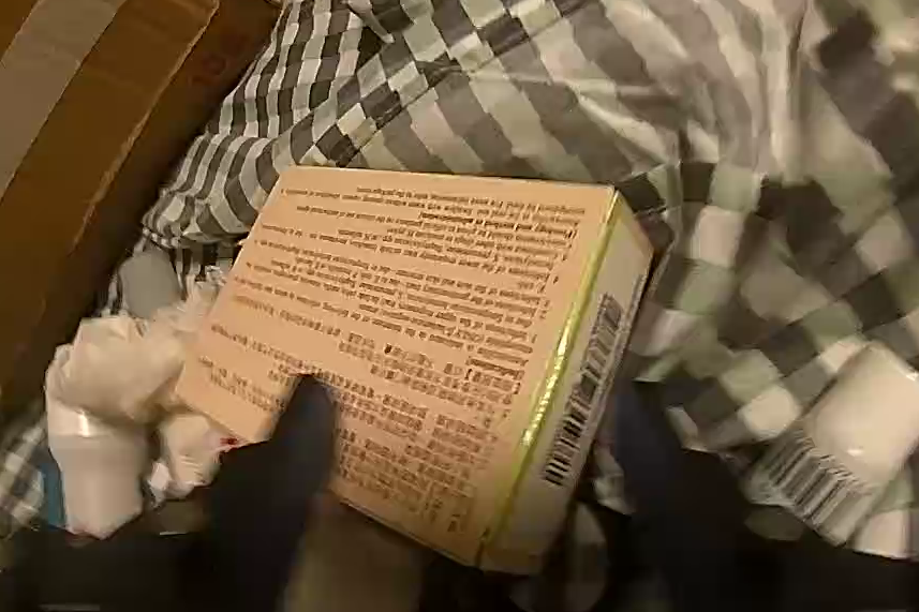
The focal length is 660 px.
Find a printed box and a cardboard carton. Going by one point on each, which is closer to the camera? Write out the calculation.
Printed box: pixel (423, 349), depth ≈ 12.4 cm
Cardboard carton: pixel (15, 146), depth ≈ 20.2 cm
Comparison: 12.4 < 20.2
Closer: printed box
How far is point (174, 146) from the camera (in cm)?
27.0
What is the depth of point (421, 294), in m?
0.129
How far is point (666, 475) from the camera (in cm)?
9.1
